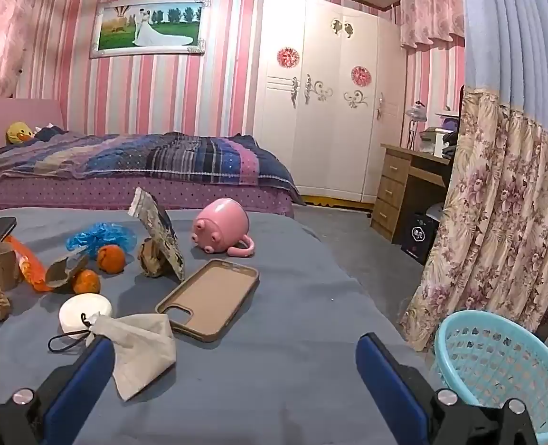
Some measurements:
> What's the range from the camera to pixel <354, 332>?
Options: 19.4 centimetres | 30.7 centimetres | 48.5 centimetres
30.7 centimetres
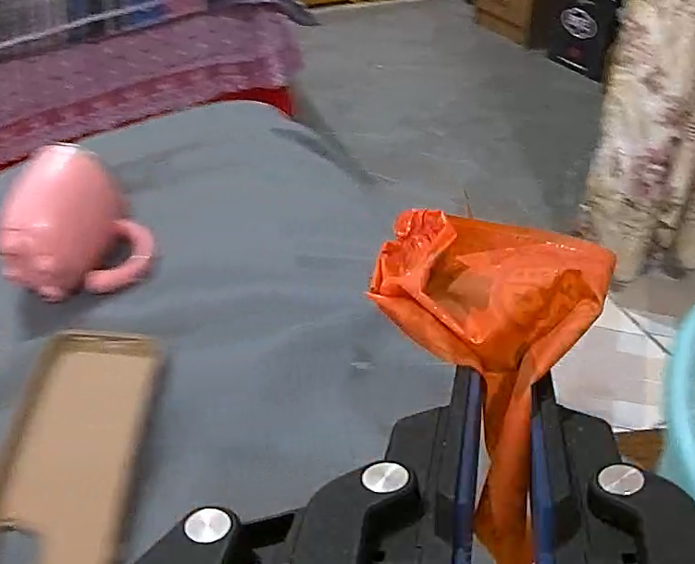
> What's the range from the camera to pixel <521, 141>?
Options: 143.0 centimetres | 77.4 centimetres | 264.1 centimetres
143.0 centimetres
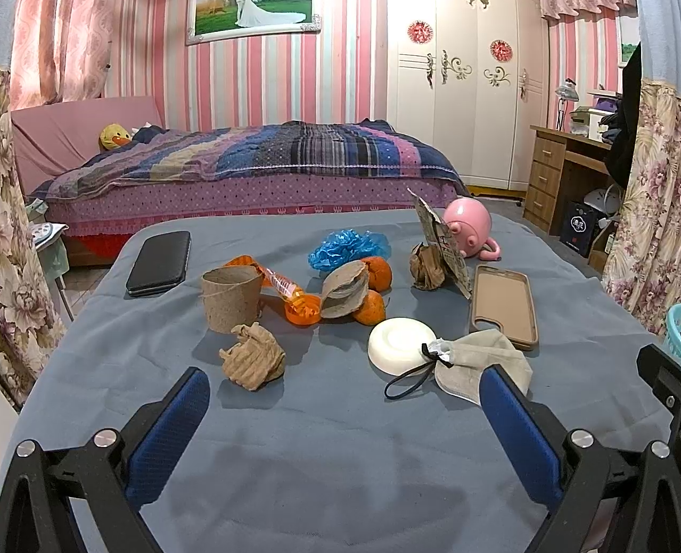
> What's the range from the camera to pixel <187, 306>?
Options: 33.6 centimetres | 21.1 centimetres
33.6 centimetres
